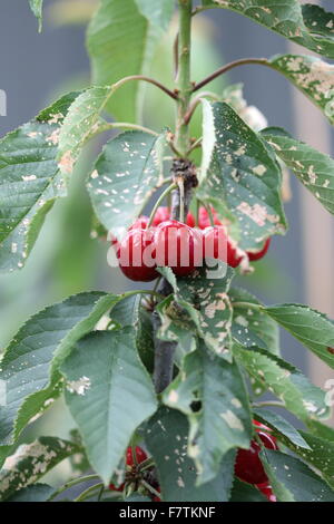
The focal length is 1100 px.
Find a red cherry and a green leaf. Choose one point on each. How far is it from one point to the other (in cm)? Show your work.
Red cherry: pixel (178, 246), depth ≈ 51.1 cm
Green leaf: pixel (107, 395), depth ≈ 47.0 cm
Offset in the image plane ≈ 7.1 cm
Depth offset = 51.1 - 47.0 = 4.1 cm
Distance = sqrt(offset in the image plane^2 + depth offset^2) = sqrt(7.1^2 + 4.1^2) = 8.2 cm
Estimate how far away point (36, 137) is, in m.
0.529
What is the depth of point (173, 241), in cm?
51.1
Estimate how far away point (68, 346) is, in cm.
48.7
